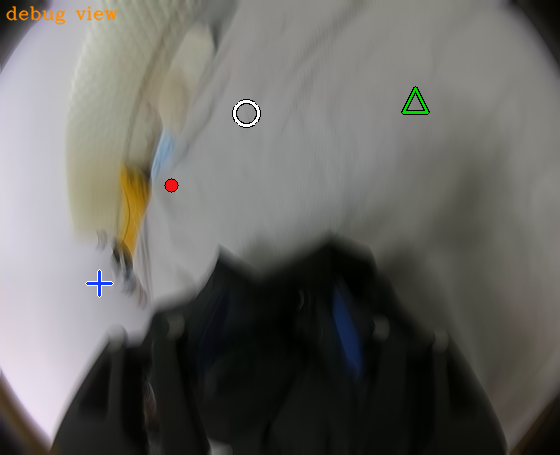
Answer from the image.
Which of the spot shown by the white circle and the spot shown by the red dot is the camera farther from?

The spot shown by the red dot

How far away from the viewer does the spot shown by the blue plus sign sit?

About 1.310 m

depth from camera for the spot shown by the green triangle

About 0.174 m

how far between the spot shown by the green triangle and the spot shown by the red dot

About 0.667 m

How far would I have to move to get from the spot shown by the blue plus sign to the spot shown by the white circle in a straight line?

About 1.863 m

